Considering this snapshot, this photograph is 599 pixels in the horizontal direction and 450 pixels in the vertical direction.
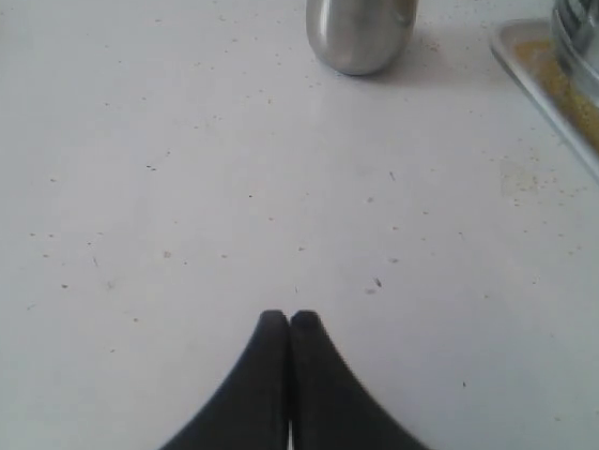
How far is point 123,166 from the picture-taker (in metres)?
0.315

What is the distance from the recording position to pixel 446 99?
37.1cm

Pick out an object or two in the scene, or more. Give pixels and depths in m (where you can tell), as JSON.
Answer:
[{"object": "sieve", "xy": [594, 30]}, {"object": "steel cup", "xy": [361, 19], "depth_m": 0.344}, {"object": "white tray", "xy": [540, 65], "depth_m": 0.385}]

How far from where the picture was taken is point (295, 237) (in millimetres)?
289

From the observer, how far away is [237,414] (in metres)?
0.077

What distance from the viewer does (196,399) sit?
23.1 centimetres

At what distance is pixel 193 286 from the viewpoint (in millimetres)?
266

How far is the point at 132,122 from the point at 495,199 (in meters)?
0.232

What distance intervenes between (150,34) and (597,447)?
383 mm

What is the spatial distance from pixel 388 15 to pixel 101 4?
9.52 inches

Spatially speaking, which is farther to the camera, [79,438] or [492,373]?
[492,373]

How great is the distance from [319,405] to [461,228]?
0.778ft

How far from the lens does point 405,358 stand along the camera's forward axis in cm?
24.9

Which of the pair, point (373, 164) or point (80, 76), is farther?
point (80, 76)

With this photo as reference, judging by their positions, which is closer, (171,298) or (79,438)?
(79,438)

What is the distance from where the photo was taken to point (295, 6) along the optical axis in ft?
1.442

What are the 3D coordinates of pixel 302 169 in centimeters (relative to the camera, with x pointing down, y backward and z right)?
(-3.4, -32.1, 0.2)

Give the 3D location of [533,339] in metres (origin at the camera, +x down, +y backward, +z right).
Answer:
(0.054, -0.259, 0.111)
